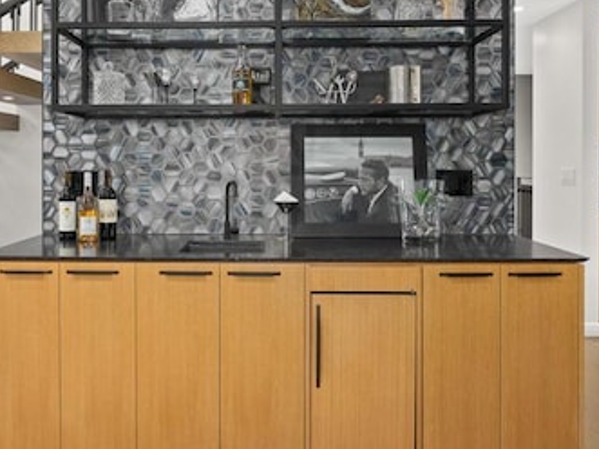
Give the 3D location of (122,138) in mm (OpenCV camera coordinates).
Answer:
(-868, -420, 3528)

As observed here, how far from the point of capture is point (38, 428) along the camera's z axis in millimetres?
2744

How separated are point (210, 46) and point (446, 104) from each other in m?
1.14

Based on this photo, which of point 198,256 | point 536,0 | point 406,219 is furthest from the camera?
point 536,0

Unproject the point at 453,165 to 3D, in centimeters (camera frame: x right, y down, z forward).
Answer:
(74, -29, 357)

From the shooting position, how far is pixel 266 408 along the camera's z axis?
2760mm

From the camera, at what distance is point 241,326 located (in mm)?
2739

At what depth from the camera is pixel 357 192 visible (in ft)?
11.6

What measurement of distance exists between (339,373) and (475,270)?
626 millimetres

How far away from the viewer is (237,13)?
3513 millimetres

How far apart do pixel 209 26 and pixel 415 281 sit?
1418mm

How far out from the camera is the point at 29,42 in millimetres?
4074

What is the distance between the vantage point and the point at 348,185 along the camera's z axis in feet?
11.6

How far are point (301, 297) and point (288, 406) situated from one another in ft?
1.33

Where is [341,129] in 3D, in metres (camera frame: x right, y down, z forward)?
(0.20, -0.46, 3.53)

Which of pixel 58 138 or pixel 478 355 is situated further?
pixel 58 138

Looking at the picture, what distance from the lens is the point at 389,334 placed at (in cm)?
275

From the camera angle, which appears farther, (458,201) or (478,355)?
(458,201)

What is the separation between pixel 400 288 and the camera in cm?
274

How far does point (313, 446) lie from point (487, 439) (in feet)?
2.09

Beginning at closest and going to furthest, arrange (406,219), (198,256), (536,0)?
1. (198,256)
2. (406,219)
3. (536,0)

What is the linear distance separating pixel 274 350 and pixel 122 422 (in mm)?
629

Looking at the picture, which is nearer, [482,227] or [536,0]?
[482,227]
